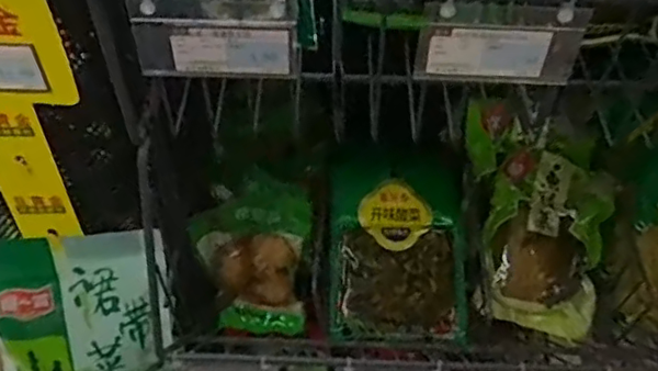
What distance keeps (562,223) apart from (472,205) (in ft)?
0.344

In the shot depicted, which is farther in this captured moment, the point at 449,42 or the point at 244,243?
the point at 244,243

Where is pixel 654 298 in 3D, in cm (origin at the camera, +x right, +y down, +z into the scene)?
(34.8, 12.0, 69.2)

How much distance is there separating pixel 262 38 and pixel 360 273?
36.2cm

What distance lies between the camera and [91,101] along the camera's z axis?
459mm

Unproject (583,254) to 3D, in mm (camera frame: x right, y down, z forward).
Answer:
(295, 79, 748)

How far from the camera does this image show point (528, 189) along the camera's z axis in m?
0.761

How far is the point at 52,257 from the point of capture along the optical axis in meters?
0.569

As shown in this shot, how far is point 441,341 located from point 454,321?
2.9cm

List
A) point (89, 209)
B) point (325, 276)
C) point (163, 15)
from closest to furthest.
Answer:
point (163, 15)
point (89, 209)
point (325, 276)

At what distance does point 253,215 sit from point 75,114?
10.53 inches

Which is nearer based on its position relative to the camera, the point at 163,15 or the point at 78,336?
the point at 163,15

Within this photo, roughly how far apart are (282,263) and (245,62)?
336 millimetres

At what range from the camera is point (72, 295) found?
0.588m

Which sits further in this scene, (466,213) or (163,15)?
(466,213)

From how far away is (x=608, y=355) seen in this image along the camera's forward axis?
71.9cm

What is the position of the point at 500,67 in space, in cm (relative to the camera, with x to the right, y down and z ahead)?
(11.0, -7.6, 41.5)

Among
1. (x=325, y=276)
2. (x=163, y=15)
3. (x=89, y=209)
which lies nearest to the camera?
(x=163, y=15)

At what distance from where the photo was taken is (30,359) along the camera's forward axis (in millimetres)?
598

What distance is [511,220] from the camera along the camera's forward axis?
2.462 feet

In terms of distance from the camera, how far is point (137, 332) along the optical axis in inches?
23.73

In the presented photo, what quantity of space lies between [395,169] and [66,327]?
1.265ft

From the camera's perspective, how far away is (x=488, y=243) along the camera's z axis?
2.468 feet
